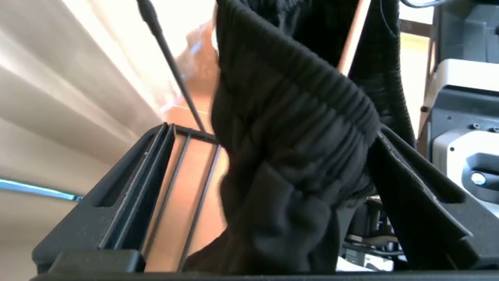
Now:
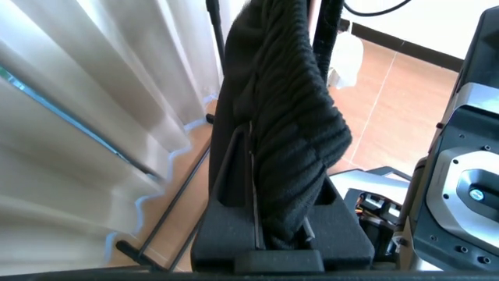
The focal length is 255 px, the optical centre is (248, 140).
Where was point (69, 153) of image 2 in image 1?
[13, 220]
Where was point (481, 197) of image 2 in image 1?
[483, 180]
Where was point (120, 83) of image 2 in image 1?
[57, 122]
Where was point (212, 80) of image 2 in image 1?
[166, 87]
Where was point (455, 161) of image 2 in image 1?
[452, 149]
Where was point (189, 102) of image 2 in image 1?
[144, 118]
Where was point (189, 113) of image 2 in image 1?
[148, 128]
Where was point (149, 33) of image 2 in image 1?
[77, 54]
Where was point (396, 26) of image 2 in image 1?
out of view
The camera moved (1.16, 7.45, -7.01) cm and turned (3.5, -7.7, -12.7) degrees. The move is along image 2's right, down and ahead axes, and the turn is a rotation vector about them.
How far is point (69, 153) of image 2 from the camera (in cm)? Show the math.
Match in image 1: (13, 220)
Lens distortion: small
Corrected for the turn = (13, 220) rotated by (-3.5, 7.7, 12.7) degrees = (55, 182)
Shift in y = 182 - 153 = 29 px
Pixels from centre = 182 - 140 = 42 px
Depth = (focal length * move down - pixels from centre * move ahead) / shift = (255 * 7.45 - 42 * (-7.01)) / 29 = (1899.75 - (-294.42)) / 29 = 2194.17 / 29 = 75.7 cm
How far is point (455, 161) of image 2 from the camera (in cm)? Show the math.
Match in image 1: (452, 149)
Lens distortion: small
Corrected for the turn = (452, 149) rotated by (-3.5, 7.7, 12.7) degrees = (508, 222)
Shift in y = 222 - 161 = 61 px
Pixels from centre = 222 - 140 = 82 px
Depth = (focal length * move down - pixels from centre * move ahead) / shift = (255 * 7.45 - 82 * (-7.01)) / 61 = (1899.75 - (-574.82)) / 61 = 2474.57 / 61 = 40.6 cm
